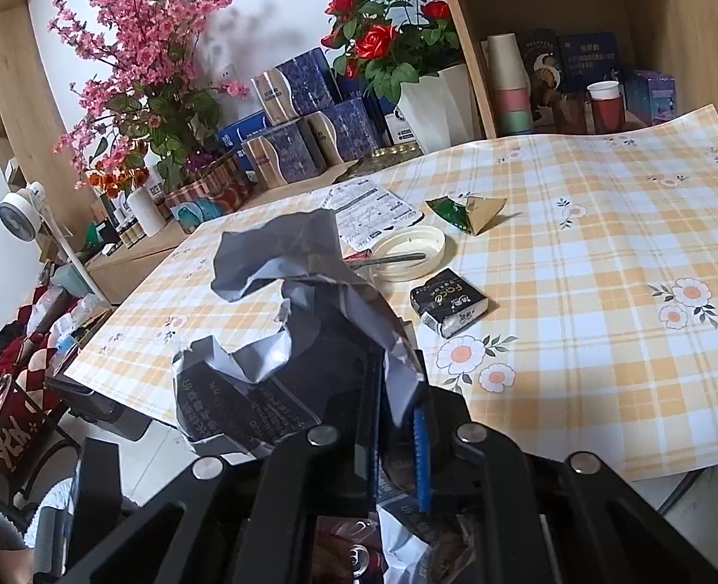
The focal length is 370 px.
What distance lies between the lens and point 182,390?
11.9 cm

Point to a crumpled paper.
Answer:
(297, 322)

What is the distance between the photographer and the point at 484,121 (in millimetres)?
573

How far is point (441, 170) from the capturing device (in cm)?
59.6

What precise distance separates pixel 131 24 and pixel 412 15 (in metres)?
0.884

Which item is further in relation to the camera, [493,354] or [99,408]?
[99,408]

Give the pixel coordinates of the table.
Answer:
(630, 262)

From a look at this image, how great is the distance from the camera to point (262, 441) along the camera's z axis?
0.119 metres

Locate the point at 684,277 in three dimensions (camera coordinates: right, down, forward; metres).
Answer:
(0.285, -0.009, 0.229)

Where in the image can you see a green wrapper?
(459, 211)

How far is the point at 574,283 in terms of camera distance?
0.938 feet

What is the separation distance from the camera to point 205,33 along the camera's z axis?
3.159ft

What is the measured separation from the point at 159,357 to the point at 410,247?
0.373 m

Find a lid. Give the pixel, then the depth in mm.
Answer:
(410, 253), 423 mm

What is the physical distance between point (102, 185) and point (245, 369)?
1487mm

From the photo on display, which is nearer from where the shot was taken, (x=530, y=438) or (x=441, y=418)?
(x=441, y=418)

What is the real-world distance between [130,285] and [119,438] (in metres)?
0.669

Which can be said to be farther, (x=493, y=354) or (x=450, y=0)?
(x=450, y=0)

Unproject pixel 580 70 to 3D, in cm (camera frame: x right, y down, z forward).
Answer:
(51.0, -52.0, 62.6)

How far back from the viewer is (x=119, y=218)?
156.5 cm

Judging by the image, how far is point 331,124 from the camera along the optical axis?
0.899 m

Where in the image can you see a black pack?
[449, 304]
